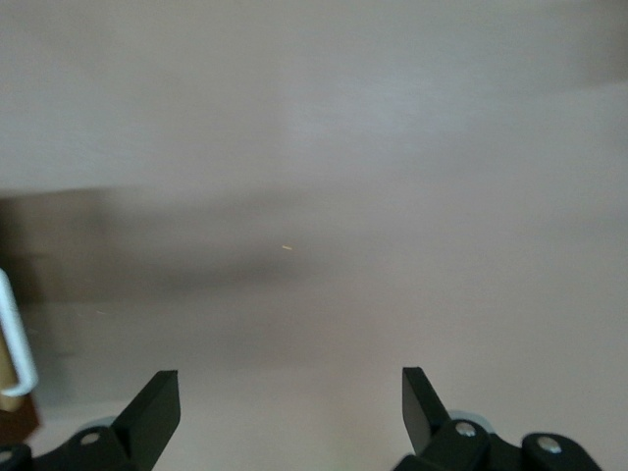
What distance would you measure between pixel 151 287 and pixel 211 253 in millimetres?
112

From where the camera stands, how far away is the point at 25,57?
1.670 ft

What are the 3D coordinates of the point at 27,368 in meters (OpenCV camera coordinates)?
(-0.355, 0.162, 0.463)

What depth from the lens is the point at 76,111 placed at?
1.714 feet

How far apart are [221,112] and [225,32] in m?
0.10

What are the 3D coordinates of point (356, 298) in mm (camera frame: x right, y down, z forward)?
(60, 92, 567)

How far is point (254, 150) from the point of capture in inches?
20.64

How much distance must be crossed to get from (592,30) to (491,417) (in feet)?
1.86

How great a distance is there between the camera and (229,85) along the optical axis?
1.659 ft

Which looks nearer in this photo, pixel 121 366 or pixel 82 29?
pixel 82 29

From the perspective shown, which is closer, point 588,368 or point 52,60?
point 52,60

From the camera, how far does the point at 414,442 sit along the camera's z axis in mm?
142

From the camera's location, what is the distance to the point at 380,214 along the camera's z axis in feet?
1.76

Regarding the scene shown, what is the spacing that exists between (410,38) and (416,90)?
6.4cm

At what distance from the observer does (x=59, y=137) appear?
0.53 metres

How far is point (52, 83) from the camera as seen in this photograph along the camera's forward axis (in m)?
0.52

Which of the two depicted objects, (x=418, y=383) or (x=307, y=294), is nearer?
(x=418, y=383)

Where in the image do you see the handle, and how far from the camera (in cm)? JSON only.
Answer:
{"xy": [15, 343], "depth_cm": 45.2}
